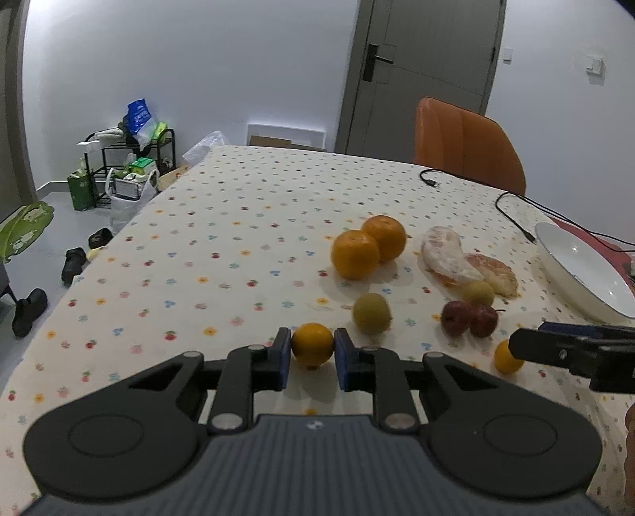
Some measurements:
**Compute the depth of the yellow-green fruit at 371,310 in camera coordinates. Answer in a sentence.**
The distance between the lens and the yellow-green fruit at 371,310 is 182 mm.

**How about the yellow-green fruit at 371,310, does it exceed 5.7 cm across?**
No.

